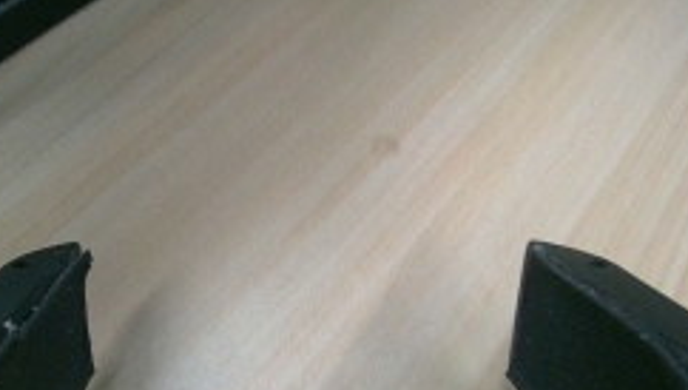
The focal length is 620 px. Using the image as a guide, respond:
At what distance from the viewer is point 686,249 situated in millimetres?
140

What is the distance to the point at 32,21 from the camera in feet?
0.48

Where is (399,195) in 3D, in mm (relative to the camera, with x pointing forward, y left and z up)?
(137, -11, 0)

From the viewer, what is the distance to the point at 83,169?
12.9cm

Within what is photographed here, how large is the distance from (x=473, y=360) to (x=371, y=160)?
0.160ft

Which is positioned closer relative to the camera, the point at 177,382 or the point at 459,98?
the point at 177,382

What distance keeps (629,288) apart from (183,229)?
8.0cm

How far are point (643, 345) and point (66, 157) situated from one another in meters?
0.11

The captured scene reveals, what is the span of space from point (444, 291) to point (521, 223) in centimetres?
2.5

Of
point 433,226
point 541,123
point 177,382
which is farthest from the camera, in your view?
point 541,123

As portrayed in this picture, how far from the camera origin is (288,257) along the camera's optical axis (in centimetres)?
12.5

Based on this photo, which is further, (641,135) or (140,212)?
(641,135)

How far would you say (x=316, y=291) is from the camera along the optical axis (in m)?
0.12

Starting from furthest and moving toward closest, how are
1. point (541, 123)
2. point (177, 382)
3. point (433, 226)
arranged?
point (541, 123) → point (433, 226) → point (177, 382)

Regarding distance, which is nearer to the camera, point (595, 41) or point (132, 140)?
point (132, 140)

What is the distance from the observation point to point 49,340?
0.240 feet

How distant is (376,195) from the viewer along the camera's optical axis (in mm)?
137

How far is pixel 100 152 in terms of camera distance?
132 millimetres

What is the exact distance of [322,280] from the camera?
0.12 metres

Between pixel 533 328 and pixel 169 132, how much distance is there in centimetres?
8.7

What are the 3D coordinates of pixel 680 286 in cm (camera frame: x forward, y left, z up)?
(13.4, -6.6, -1.9)

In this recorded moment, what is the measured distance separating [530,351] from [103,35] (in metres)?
0.12

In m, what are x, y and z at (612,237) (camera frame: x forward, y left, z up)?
(0.139, -0.055, -0.009)
